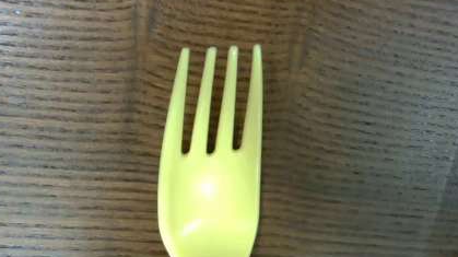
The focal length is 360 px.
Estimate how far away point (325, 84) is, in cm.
8.8
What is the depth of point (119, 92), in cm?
8.2
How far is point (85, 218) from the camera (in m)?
0.089
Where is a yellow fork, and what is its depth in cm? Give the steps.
Location: (208, 182)
Edges: (157, 202), (258, 206)
Span in pixels = √((258 − 157)² + (206 − 202)²) = 101 px
Real span ≈ 2.4 cm
Depth = focal length × real span ÷ span in pixels = 360 × 2.4 ÷ 101 = 8.6 cm
